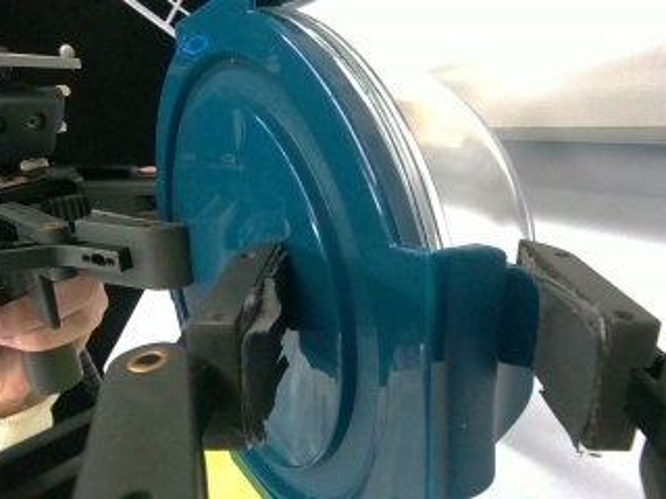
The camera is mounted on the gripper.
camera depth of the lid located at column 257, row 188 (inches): 4.2
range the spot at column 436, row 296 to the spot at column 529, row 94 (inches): 7.8
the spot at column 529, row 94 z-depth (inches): 8.9
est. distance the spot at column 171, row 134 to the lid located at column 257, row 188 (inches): 3.0
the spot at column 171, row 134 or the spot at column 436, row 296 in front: spot at column 436, row 296
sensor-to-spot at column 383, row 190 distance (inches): 2.9
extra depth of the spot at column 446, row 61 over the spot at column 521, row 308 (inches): 8.0
